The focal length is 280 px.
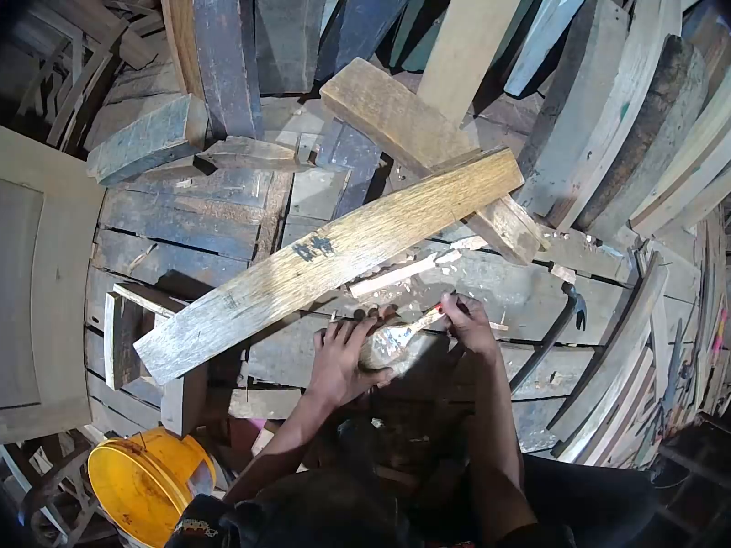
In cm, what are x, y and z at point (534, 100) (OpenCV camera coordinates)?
(44.7, -46.4, 54.1)

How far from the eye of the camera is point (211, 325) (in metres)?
0.360

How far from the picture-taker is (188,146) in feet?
1.340

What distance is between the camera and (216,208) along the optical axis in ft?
1.733

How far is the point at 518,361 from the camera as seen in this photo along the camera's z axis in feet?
1.828

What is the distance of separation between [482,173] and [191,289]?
61.2 centimetres

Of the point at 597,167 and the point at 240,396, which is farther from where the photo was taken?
the point at 240,396

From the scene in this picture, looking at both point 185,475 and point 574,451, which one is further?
point 574,451

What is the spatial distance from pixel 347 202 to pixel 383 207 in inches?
4.65

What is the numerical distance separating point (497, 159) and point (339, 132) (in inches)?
11.65

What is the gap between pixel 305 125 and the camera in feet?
1.724

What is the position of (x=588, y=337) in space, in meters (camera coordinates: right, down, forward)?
(0.604, 0.176, 0.573)

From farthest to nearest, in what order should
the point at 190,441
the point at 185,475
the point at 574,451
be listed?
the point at 574,451 > the point at 190,441 > the point at 185,475

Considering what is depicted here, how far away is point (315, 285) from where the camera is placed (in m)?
0.388

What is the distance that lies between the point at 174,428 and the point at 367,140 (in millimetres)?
660

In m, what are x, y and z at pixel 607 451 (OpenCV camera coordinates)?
(0.859, 0.644, 0.557)

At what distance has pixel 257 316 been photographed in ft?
1.227

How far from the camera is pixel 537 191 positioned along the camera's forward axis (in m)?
0.448

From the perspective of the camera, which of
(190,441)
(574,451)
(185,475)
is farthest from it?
(574,451)

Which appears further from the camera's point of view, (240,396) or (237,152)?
(240,396)

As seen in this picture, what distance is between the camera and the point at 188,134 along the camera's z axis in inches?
15.31

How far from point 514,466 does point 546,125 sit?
0.578m

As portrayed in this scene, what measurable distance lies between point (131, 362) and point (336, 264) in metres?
0.525
